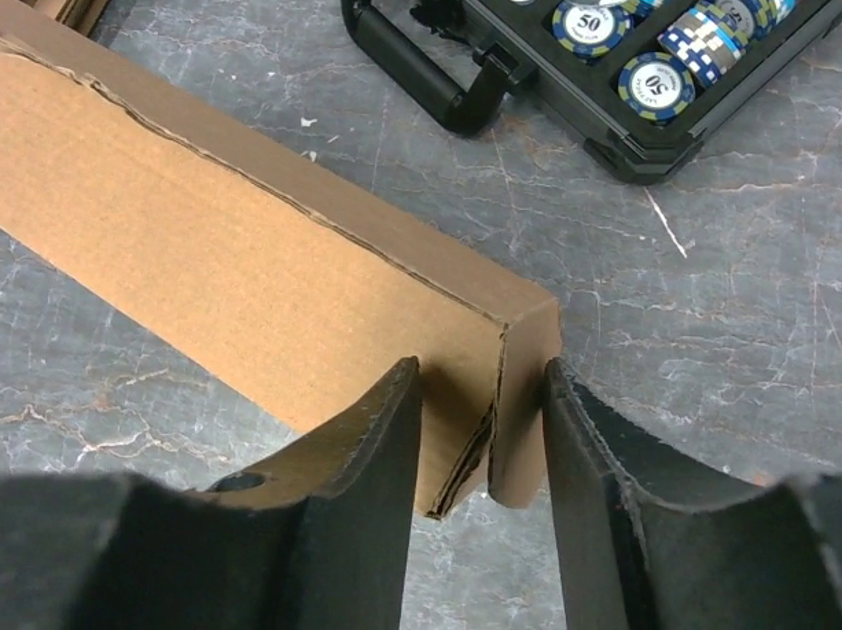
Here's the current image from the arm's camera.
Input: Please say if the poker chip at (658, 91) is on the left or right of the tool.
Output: Right
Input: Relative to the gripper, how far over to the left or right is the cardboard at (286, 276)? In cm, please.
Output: 5.2 cm left
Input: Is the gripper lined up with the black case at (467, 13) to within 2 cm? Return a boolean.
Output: False
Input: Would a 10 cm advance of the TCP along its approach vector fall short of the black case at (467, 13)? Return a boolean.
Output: True
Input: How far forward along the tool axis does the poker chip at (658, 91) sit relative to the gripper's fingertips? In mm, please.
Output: 207 mm
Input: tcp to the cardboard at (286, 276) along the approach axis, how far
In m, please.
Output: 0.023 m
